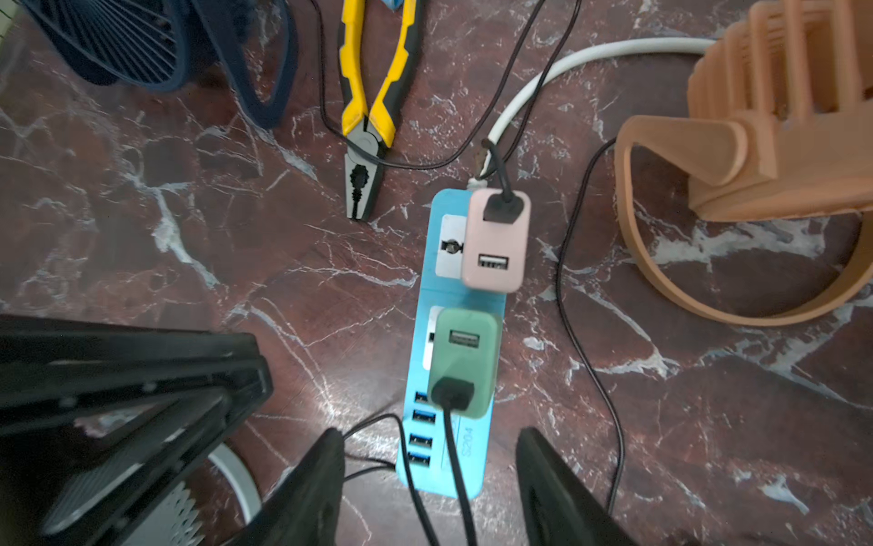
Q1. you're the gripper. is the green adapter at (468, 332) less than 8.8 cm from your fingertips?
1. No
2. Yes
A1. 2.

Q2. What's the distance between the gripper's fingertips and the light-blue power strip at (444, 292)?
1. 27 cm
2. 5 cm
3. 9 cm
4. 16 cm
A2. 3.

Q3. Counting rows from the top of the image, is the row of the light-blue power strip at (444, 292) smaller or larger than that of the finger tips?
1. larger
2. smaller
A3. 2.

